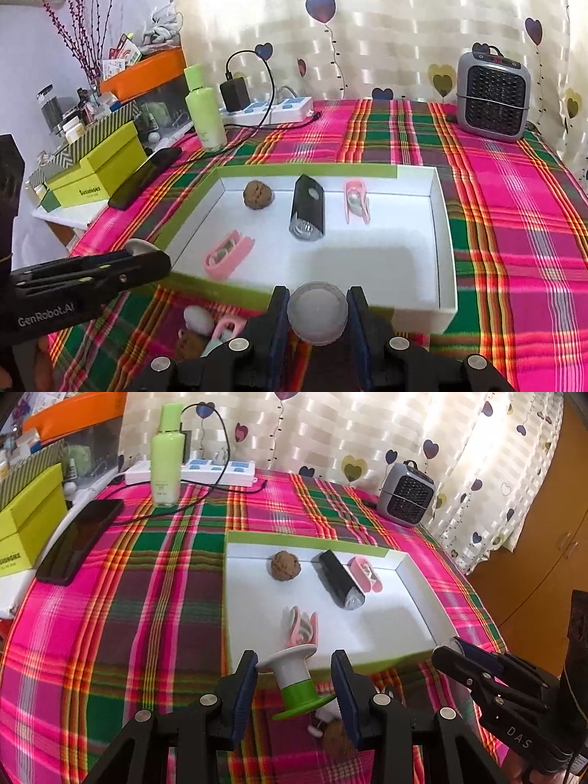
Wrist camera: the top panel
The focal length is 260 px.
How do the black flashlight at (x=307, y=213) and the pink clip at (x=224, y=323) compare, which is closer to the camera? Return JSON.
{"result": "pink clip"}
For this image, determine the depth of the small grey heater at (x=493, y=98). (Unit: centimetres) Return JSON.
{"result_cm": 27.6}
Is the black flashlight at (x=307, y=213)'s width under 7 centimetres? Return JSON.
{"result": true}
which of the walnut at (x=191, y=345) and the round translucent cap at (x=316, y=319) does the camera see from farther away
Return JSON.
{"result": "walnut"}
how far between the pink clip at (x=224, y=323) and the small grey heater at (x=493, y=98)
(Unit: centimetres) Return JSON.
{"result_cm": 42.3}
